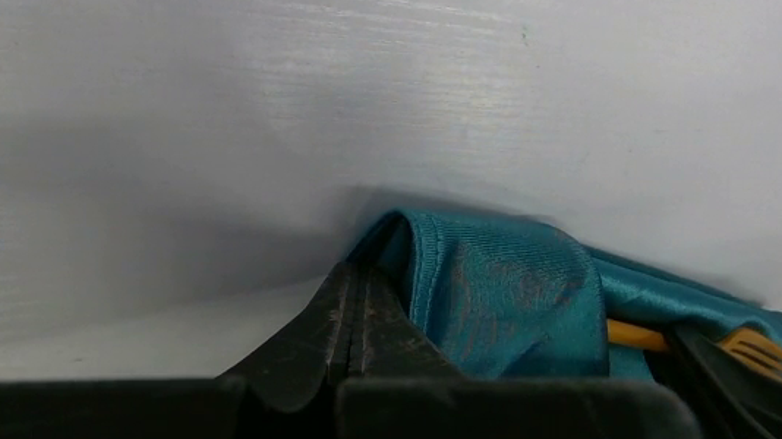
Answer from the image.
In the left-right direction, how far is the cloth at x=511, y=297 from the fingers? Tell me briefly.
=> Taken left-right from the claw, the cloth at x=511, y=297 is located 1.7 inches to the right.
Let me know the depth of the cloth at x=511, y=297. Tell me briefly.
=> The distance from the camera to the cloth at x=511, y=297 is 6.5 inches.
